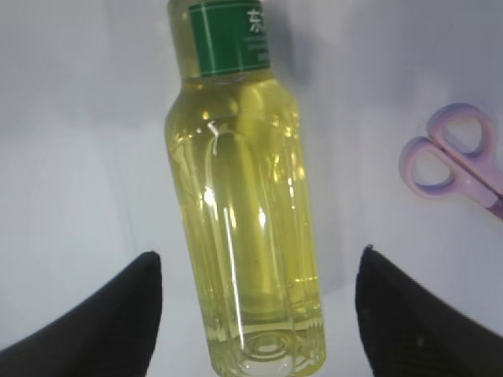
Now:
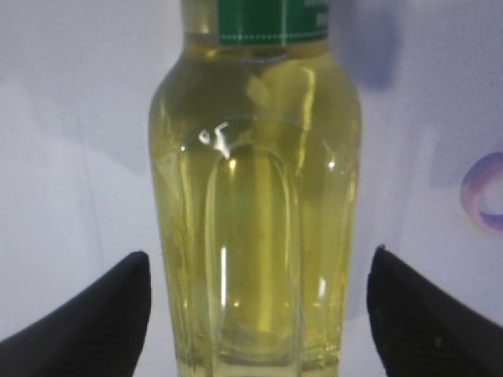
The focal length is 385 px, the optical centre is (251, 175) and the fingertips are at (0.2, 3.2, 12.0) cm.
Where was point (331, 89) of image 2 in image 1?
[276, 95]
